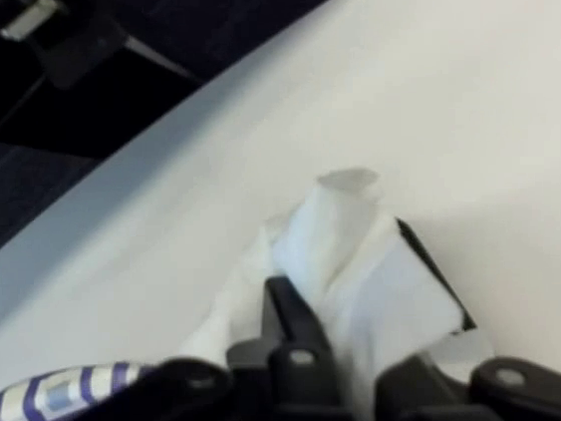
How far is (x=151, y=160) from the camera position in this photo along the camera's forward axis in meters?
0.24

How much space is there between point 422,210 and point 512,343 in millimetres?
44

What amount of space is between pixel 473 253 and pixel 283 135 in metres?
0.07

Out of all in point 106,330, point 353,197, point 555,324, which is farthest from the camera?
point 106,330

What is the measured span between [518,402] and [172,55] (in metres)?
0.17

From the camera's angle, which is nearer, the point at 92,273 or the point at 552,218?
the point at 552,218

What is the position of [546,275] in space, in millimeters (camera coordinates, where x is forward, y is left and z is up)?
(210, -71, -18)

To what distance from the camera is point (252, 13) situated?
3.211 ft

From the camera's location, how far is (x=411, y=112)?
221mm

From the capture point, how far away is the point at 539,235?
0.693ft

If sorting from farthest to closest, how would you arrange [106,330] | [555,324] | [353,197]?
1. [106,330]
2. [555,324]
3. [353,197]

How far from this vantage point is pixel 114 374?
0.673 feet

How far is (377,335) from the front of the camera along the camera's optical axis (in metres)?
0.14

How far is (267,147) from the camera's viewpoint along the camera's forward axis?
0.757ft

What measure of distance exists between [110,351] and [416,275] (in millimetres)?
131

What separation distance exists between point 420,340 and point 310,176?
3.80 inches

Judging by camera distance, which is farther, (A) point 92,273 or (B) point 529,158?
(A) point 92,273

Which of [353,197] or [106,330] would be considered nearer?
[353,197]

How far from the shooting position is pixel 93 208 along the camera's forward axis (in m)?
0.24

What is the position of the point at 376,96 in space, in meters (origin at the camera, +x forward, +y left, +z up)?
(0.223, -0.027, 0.033)

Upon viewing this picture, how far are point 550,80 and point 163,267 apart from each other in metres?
0.12

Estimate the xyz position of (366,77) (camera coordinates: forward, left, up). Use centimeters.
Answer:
(22.4, -2.4, 3.9)

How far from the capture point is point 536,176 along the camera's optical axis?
212 millimetres
